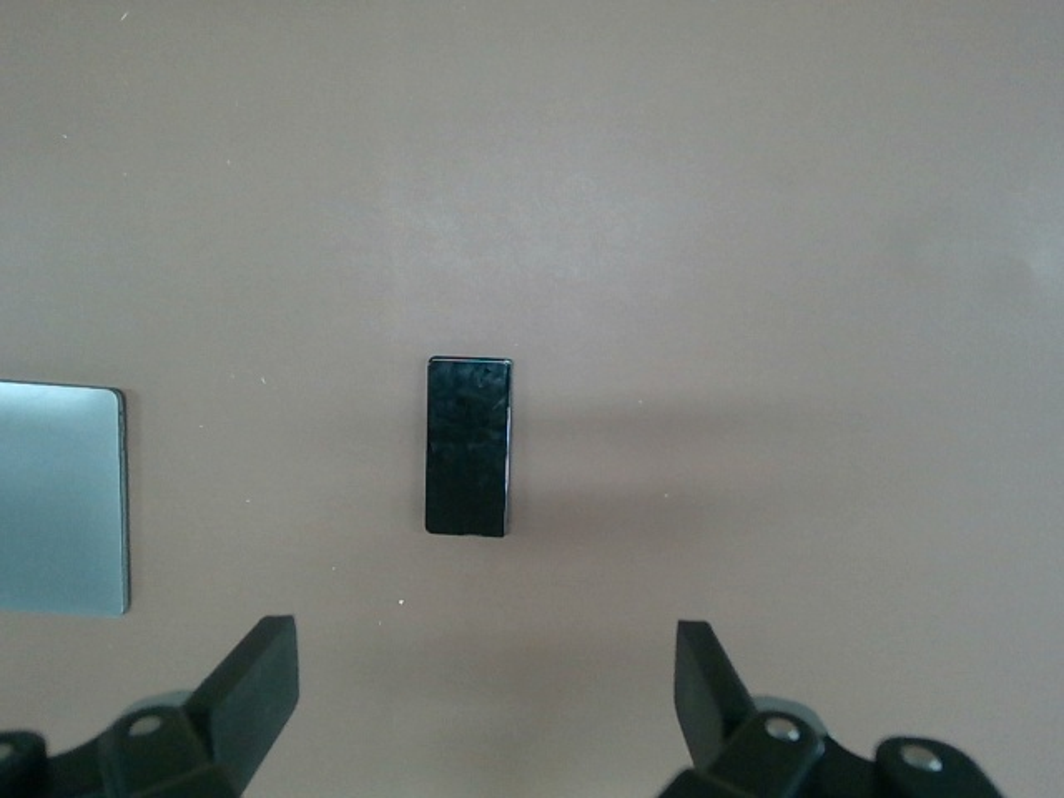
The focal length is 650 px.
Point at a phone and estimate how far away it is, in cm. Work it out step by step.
Location: (467, 458)
Opposite edges: (466, 534), (470, 358)
Size in pixels = √((470 - 466)² + (534 - 358)²) = 176 px
Real size ≈ 15.5 cm
Depth = focal length · real size / size in pixels = 650 · 15.5 / 176 = 57.2 cm
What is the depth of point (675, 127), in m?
0.528
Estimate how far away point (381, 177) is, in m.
0.538
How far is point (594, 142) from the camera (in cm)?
53.1
